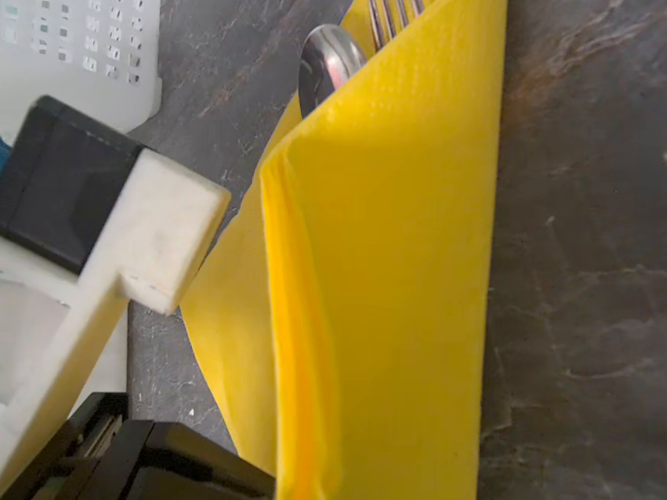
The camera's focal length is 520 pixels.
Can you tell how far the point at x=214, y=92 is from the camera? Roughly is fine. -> 0.26 m.
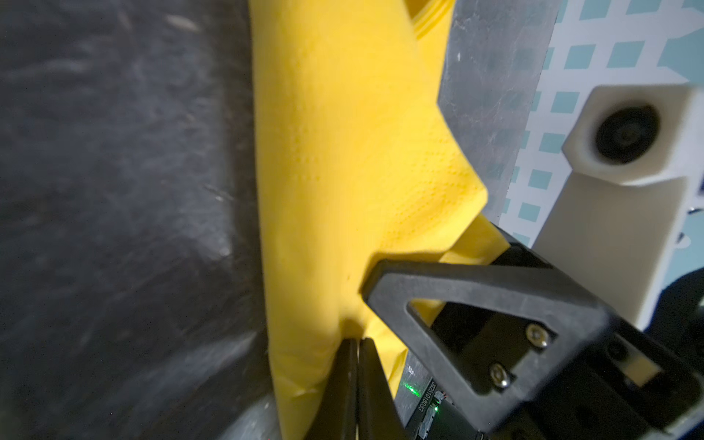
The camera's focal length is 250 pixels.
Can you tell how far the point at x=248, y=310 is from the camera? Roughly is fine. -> 0.07 m.
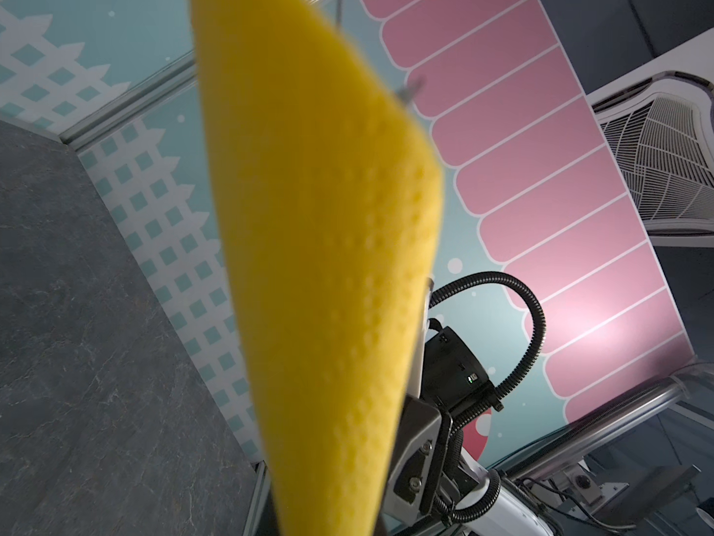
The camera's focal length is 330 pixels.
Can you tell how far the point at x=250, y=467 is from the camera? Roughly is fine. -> 0.64 m.
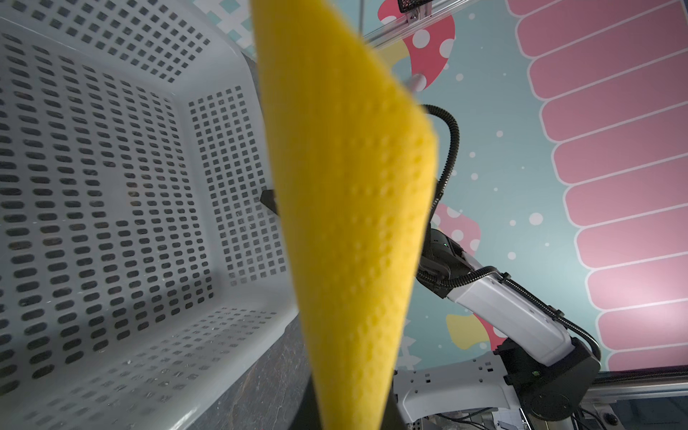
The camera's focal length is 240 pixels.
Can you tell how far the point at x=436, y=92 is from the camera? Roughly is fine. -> 0.68 m.
